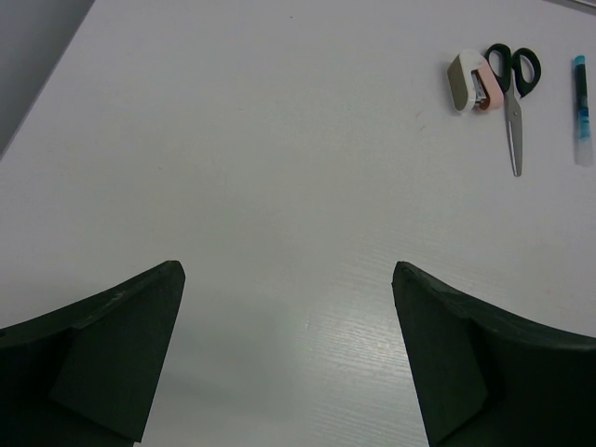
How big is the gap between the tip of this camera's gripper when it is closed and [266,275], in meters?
0.155

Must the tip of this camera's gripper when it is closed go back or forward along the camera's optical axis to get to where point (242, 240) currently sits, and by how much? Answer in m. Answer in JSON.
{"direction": "forward", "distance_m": 0.159}

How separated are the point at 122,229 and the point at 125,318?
222 mm

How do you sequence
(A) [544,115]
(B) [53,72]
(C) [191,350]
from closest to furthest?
(C) [191,350] < (B) [53,72] < (A) [544,115]

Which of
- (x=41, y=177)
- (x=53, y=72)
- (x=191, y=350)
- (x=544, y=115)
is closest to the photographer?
(x=191, y=350)

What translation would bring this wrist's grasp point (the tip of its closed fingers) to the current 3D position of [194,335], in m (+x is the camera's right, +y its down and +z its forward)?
(-0.076, 0.067, 0.131)

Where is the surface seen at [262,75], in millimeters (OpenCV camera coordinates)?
(-38, -152, 362)

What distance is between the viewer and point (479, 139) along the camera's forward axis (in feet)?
1.207

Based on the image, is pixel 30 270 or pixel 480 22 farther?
pixel 480 22

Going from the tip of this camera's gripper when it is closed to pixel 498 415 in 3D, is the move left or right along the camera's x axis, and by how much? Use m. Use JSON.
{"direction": "right", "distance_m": 0.045}

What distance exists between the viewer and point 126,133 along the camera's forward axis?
327 mm

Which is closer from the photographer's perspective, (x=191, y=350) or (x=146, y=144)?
(x=191, y=350)

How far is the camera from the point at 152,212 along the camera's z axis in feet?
1.007

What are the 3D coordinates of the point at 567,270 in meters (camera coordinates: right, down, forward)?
(0.248, 0.039, 0.334)

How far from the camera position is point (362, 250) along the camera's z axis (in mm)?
318

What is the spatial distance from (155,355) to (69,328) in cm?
4.7

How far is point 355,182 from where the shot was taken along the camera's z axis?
33.7 cm

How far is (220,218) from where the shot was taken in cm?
31.2

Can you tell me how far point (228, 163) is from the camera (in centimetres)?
32.9

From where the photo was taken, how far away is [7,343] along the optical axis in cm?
6.7

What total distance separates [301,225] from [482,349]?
247 mm

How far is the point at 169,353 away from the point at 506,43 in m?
0.475

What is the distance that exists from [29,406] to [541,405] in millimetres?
91

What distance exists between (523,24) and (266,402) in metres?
0.495

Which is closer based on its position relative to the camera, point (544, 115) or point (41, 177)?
point (41, 177)

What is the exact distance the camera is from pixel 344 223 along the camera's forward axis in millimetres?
323

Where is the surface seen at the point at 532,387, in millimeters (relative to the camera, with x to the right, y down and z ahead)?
(39, 27, 60)
